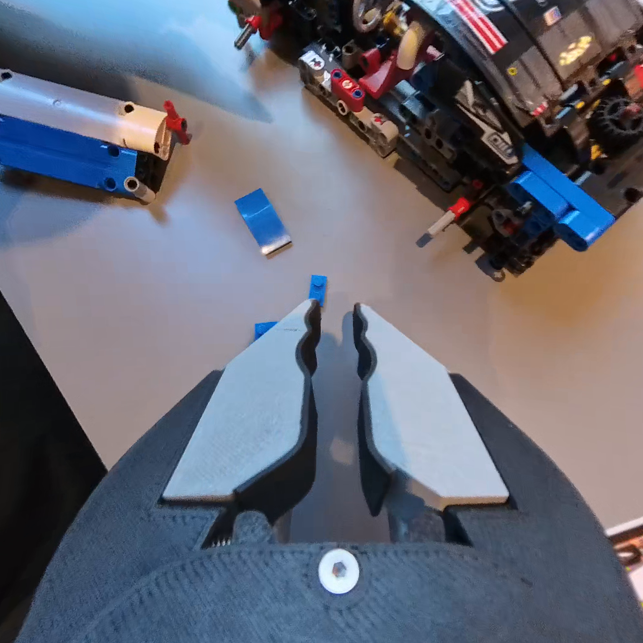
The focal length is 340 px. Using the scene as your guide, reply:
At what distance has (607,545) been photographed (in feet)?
0.172

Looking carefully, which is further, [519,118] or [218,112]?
[218,112]

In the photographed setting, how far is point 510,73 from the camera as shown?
0.125 metres

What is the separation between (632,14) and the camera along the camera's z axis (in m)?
0.133

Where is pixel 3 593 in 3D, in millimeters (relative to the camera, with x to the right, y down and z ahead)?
(-165, 144, 178)

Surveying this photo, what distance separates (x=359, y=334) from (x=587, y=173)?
112mm

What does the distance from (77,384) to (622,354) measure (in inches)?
10.58

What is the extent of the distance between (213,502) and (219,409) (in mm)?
24

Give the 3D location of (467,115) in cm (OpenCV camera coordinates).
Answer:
(5.8, -7.9, 13.3)

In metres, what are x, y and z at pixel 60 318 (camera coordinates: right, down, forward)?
(-0.132, 0.000, 0.180)

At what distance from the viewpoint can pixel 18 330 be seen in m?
0.186

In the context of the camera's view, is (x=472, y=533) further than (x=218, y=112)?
No

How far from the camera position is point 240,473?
6.7cm

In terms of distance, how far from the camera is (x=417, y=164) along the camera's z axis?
7.40 inches

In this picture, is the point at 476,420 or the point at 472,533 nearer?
the point at 472,533

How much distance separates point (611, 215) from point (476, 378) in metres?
0.084

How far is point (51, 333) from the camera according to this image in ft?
0.586

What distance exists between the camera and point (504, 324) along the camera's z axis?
166mm

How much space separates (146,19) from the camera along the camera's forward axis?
23.0 centimetres

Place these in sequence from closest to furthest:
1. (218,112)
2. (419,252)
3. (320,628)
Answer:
(320,628) → (419,252) → (218,112)

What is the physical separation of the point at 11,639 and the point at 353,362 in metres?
0.254

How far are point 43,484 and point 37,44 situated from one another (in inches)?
10.34

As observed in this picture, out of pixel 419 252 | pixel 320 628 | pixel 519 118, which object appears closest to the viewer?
pixel 320 628
